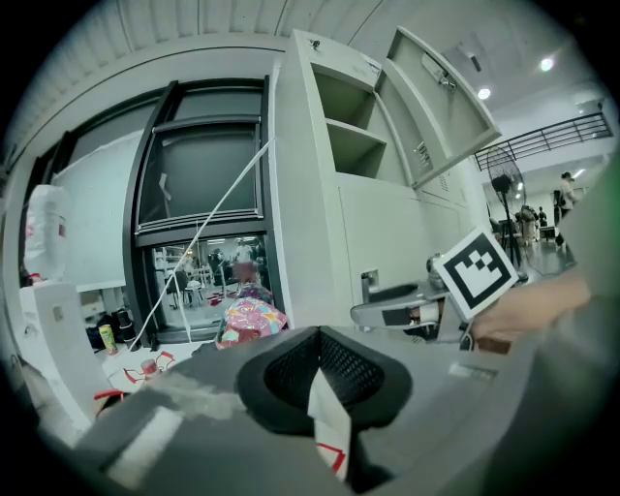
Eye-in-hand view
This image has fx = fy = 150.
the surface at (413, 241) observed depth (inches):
11.7
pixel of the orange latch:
not in frame
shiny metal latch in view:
Y
